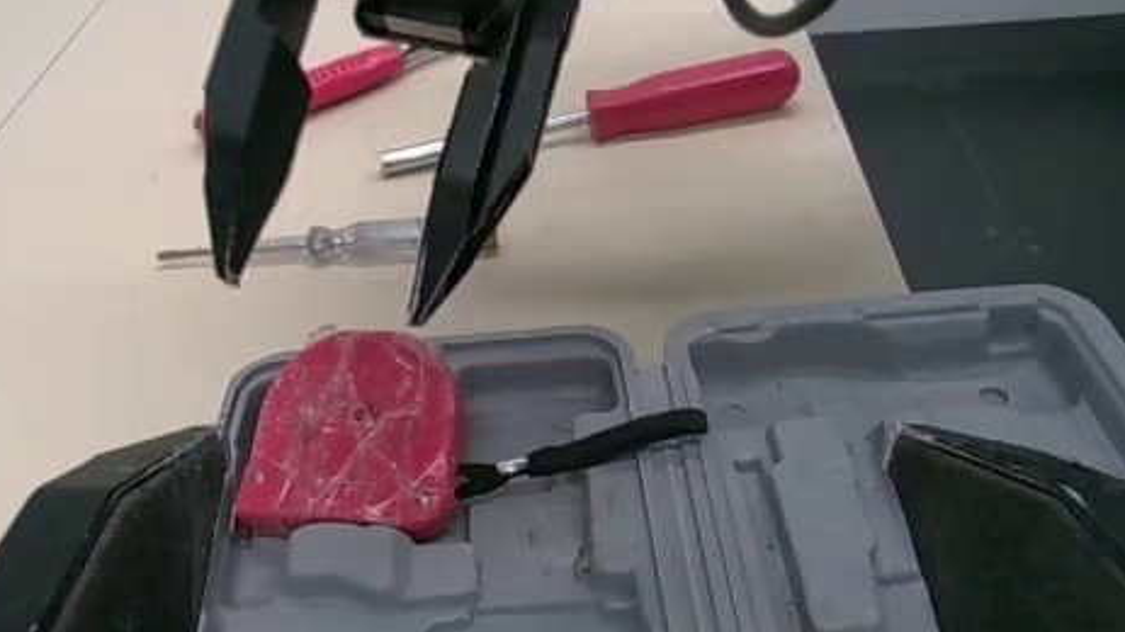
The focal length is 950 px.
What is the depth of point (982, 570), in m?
0.08
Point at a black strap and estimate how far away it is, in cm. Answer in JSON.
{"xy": [581, 448], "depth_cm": 25.2}
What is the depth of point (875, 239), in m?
0.33
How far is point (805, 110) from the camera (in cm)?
38.8
